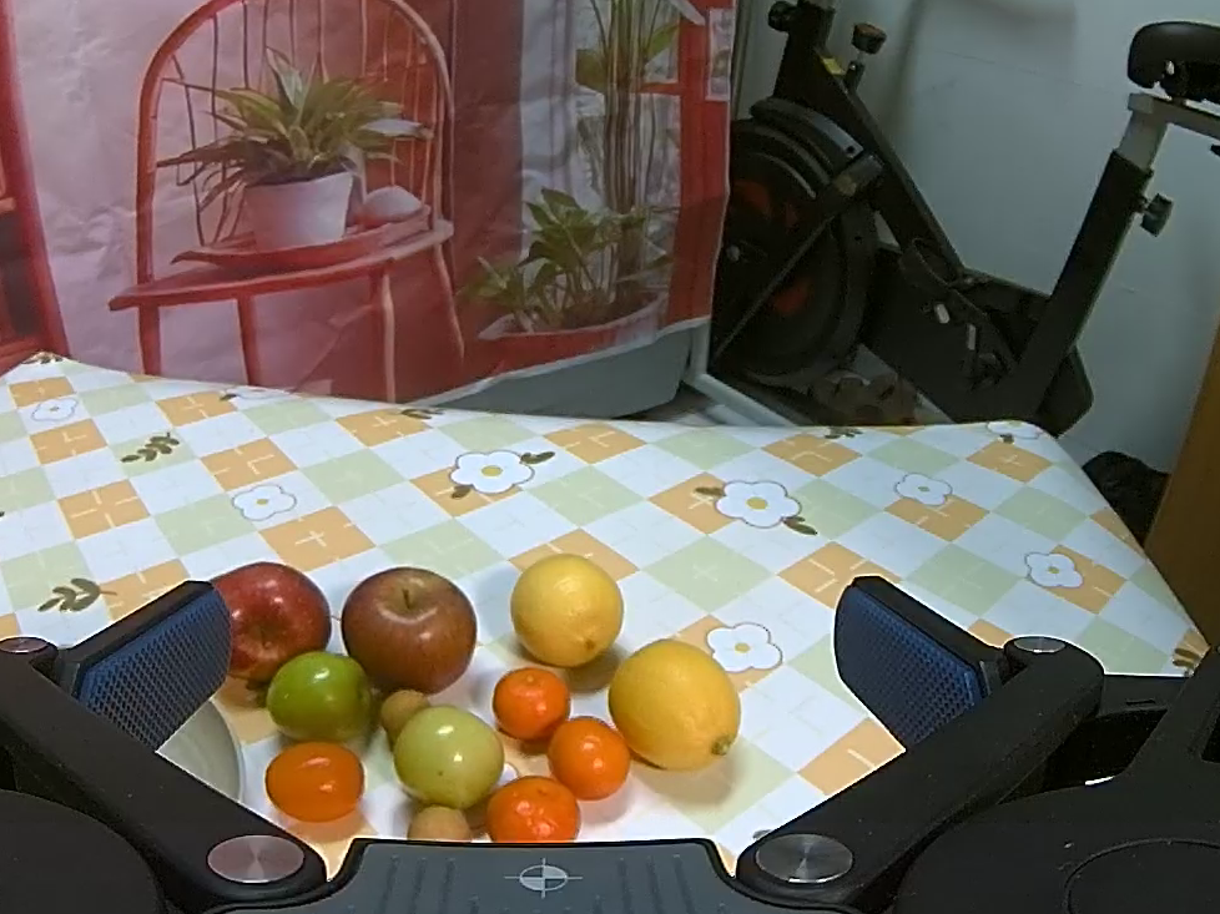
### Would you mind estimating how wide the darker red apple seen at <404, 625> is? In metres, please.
around 0.065 m

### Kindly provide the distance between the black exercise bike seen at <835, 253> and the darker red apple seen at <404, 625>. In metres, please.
around 1.194 m

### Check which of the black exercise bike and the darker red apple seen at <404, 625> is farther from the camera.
the black exercise bike

